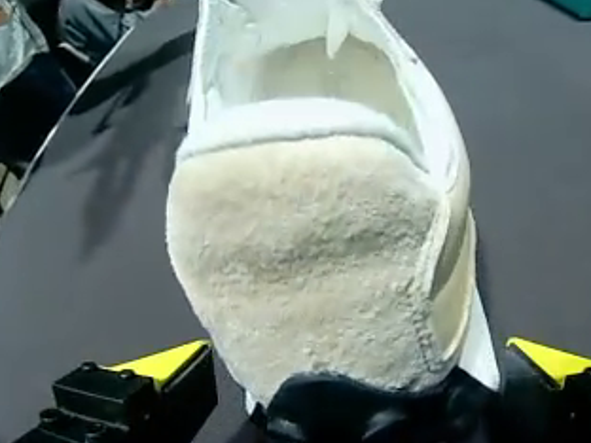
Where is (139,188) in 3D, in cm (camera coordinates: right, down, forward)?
(-11.7, -2.3, 28.4)

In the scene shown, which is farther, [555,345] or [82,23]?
[82,23]

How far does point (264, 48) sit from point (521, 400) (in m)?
0.167

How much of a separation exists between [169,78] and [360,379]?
426 millimetres

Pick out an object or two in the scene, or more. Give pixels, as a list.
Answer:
- shoe (313,186)

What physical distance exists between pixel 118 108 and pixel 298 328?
0.418 metres

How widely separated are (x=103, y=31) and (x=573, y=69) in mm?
1678

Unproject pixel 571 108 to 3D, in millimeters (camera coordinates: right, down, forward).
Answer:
(172, -71, 203)

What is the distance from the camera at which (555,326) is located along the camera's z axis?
0.421 feet

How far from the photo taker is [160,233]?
240mm

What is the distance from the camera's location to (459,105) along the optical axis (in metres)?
0.236

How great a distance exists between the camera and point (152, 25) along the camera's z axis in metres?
0.697

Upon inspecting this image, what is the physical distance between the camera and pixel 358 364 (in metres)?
0.087

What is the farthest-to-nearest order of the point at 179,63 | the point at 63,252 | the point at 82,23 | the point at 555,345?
the point at 82,23 > the point at 179,63 > the point at 63,252 > the point at 555,345

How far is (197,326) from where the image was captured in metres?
0.186

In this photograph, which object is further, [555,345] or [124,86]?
[124,86]

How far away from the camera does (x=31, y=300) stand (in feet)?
0.800

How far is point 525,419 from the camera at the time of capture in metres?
0.082
